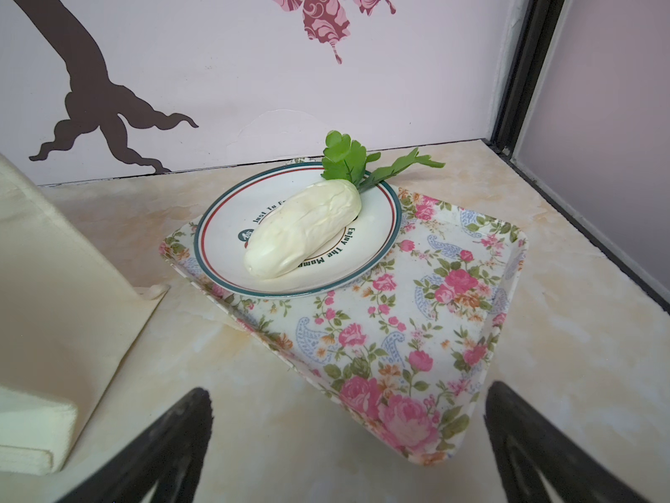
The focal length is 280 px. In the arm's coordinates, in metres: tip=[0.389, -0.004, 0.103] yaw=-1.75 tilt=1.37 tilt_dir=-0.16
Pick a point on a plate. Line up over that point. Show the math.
Plate: pixel (226, 261)
Spot straight below the gripper: (360, 487)
Error right in the picture ≈ -0.121 m
Error up in the picture ≈ 0.152 m
Picture right, in the arm's axes = (cos(yaw), sin(yaw)) = (cos(-1.75), sin(-1.75)) = (-0.178, -0.984)
Picture up, in the arm's axes = (-sin(yaw), cos(yaw)) = (0.984, -0.178)
Move = error right × picture right + error up × picture up = -0.121 × (-0.178, -0.984) + 0.152 × (0.984, -0.178) = (0.171, 0.092) m
New position = tip + move = (0.389, -0.004) + (0.171, 0.092) = (0.560, 0.088) m
Distance to move = √(0.171² + 0.092²) = 0.194 m
Already lined up (within 0.02 m)? 0.194 ≥ 0.02, so no
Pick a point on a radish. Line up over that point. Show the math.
Radish: pixel (300, 231)
Spot straight below the gripper: (360, 487)
Error right in the picture ≈ -0.045 m
Error up in the picture ≈ 0.146 m
Picture right, in the arm's axes = (cos(yaw), sin(yaw)) = (cos(-1.75), sin(-1.75)) = (-0.178, -0.984)
Picture up, in the arm's axes = (-sin(yaw), cos(yaw)) = (0.984, -0.178)
Move = error right × picture right + error up × picture up = -0.045 × (-0.178, -0.984) + 0.146 × (0.984, -0.178) = (0.152, 0.018) m
New position = tip + move = (0.389, -0.004) + (0.152, 0.018) = (0.541, 0.014) m
Distance to move = √(0.152² + 0.018²) = 0.153 m
Already lined up (within 0.02 m)? 0.153 ≥ 0.02, so no
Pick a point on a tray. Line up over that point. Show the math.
Tray: pixel (435, 305)
Spot straight below the gripper: (360, 487)
Error right in the picture ≈ 0.064 m
Error up in the picture ≈ 0.108 m
Picture right, in the arm's axes = (cos(yaw), sin(yaw)) = (cos(-1.75), sin(-1.75)) = (-0.178, -0.984)
Picture up, in the arm's axes = (-sin(yaw), cos(yaw)) = (0.984, -0.178)
Move = error right × picture right + error up × picture up = 0.064 × (-0.178, -0.984) + 0.108 × (0.984, -0.178) = (0.095, -0.082) m
New position = tip + move = (0.389, -0.004) + (0.095, -0.082) = (0.484, -0.086) m
Distance to move = √(0.095² + (-0.082)²) = 0.125 m
Already lined up (within 0.02 m)? 0.125 ≥ 0.02, so no
